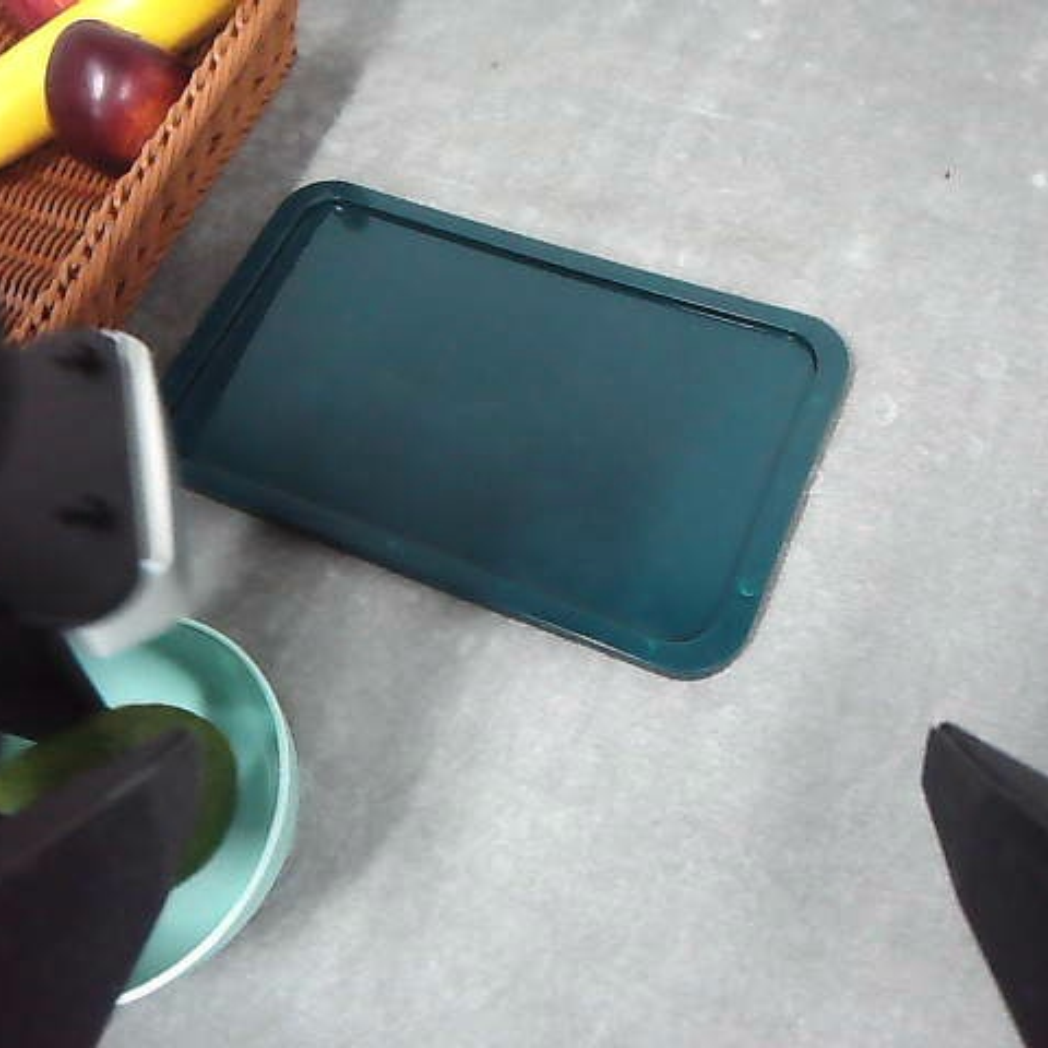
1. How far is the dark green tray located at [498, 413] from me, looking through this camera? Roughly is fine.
Looks like 16 inches.
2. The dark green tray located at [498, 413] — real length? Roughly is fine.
11 inches end to end.
